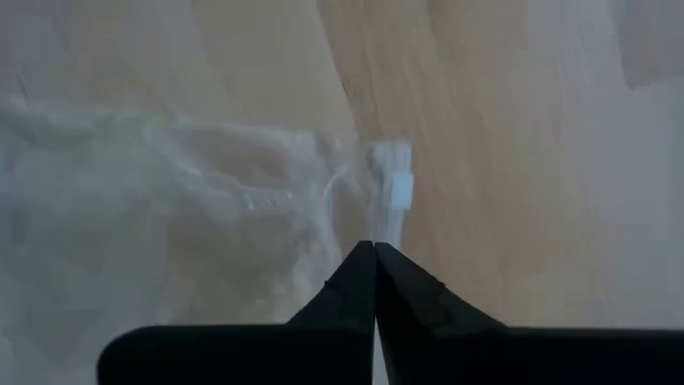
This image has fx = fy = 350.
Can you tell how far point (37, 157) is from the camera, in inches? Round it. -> 5 in.
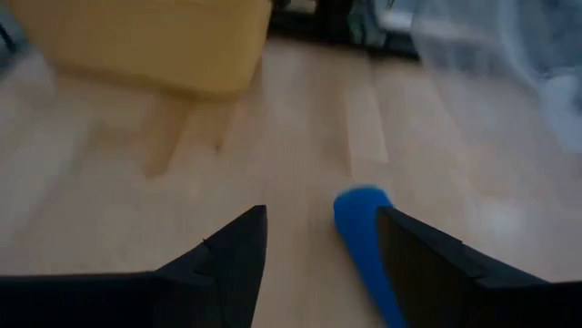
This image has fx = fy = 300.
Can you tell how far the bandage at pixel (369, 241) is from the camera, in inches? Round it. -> 9 in.
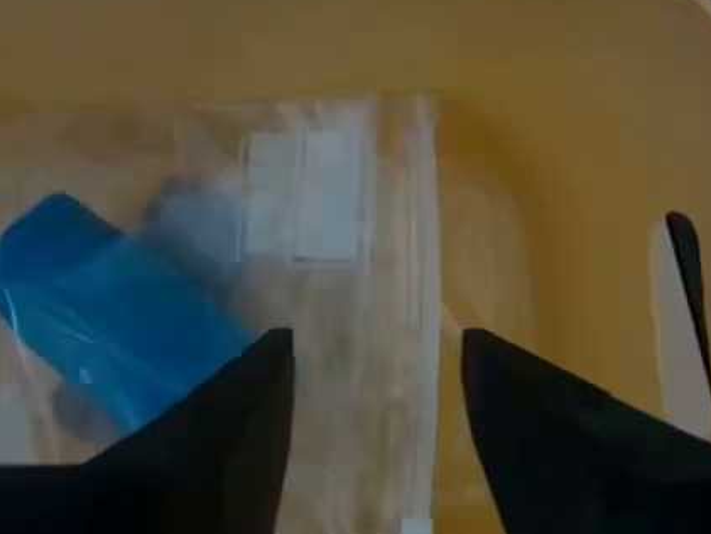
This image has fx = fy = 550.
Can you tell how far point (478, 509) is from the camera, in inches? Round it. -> 9 in.
